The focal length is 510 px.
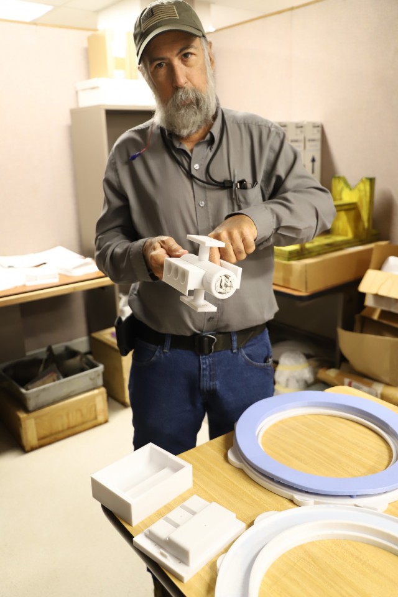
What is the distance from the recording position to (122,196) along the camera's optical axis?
1.53 m

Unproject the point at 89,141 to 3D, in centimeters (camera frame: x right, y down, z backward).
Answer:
(-64, -92, -296)

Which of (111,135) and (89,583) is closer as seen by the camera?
(89,583)

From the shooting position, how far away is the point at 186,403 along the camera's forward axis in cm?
150

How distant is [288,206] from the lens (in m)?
1.35

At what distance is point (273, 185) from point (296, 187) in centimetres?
7

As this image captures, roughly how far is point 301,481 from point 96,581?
1275mm

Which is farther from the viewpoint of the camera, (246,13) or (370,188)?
(246,13)

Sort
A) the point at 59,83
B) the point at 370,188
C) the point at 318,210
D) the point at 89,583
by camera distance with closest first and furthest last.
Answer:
the point at 318,210 → the point at 89,583 → the point at 370,188 → the point at 59,83

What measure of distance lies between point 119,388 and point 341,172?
5.89 feet

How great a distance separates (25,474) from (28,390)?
1.35 ft

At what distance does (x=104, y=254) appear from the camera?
1.50m

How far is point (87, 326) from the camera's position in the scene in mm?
3531

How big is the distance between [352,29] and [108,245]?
194cm

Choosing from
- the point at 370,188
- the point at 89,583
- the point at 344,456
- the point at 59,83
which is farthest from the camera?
the point at 59,83

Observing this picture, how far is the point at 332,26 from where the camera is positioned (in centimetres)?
267

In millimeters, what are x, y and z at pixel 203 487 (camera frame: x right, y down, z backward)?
(9, 354, -947)

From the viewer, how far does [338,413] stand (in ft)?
3.79

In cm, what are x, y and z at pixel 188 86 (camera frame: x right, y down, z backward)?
(-3, -58, -138)

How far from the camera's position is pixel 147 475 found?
3.20ft

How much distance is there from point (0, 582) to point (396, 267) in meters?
2.05

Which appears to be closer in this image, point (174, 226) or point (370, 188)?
point (174, 226)

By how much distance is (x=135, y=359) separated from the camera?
5.09 ft
